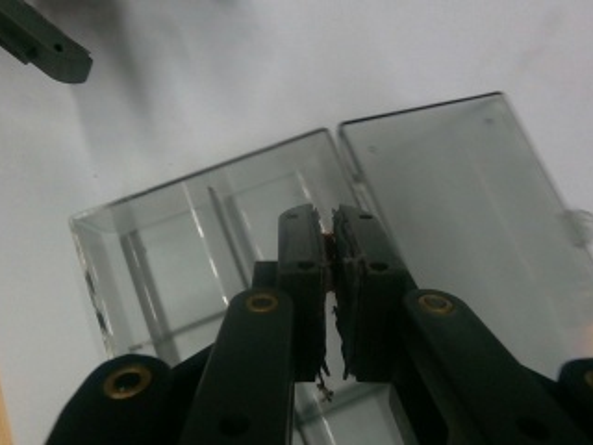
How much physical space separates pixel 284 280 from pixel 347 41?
211 millimetres

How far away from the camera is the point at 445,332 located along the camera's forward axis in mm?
65

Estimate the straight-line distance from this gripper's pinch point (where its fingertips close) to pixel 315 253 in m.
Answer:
0.02

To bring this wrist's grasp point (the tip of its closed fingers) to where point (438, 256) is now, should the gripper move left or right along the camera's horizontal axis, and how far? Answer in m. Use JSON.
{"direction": "right", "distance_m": 0.073}

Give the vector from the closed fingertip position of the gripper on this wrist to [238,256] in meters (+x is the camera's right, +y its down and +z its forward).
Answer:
(-0.037, 0.012, 0.101)

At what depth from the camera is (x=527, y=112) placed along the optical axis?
0.25m

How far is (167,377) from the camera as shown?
58mm

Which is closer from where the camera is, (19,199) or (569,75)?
(19,199)

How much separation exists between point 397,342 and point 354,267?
1.6 cm

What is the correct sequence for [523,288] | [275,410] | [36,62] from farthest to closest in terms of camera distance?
[523,288]
[36,62]
[275,410]

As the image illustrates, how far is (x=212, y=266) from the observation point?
212mm

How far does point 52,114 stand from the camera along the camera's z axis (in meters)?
0.22

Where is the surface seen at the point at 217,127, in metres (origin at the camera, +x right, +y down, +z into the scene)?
(-0.045, -0.055, 0.230)

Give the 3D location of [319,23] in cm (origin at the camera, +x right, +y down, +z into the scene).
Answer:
(1.4, -12.4, 25.0)

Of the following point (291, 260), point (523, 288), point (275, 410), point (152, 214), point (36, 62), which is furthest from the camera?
point (523, 288)

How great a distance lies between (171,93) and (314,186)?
9.9cm

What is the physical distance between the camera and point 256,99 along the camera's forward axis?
0.774 ft

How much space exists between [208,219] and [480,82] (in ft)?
0.61

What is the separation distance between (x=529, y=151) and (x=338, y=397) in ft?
0.59

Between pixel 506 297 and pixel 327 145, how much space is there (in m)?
0.13

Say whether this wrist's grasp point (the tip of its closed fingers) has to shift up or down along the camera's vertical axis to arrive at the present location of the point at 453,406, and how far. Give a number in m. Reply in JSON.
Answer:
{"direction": "down", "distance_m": 0.018}

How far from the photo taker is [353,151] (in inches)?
9.21

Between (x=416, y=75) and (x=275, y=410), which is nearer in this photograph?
(x=275, y=410)

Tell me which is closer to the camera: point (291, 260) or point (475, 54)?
point (291, 260)

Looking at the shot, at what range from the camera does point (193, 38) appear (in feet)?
0.79

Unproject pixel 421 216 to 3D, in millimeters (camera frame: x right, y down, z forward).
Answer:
(70, -4, 229)

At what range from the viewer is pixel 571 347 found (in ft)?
0.72
